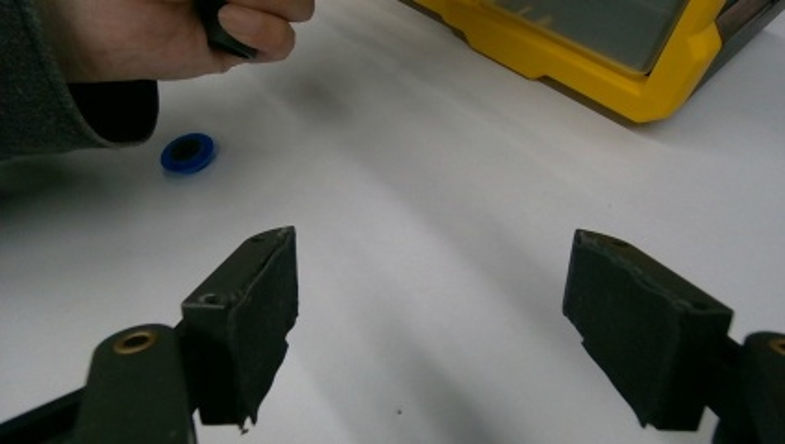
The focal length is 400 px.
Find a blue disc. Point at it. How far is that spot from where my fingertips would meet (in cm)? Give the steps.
Where the fingertips would meet: at (423, 245), depth ~ 11.2 cm
Blue disc: at (189, 152), depth ~ 22.5 cm
Ahead = object depth - fingertip depth = 22.5 - 11.2 = 11.3 cm
Right of the fingertips ~ -12.2 cm
Down from the fingertips ~ -4.5 cm
Distance = sqrt(ahead**2 + right**2 + down**2) = sqrt(11.3**2 + (-12.2)**2 + (-4.5)**2) = 17.2 cm
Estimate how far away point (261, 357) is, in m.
0.075
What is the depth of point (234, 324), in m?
0.064
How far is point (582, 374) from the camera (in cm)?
14.9
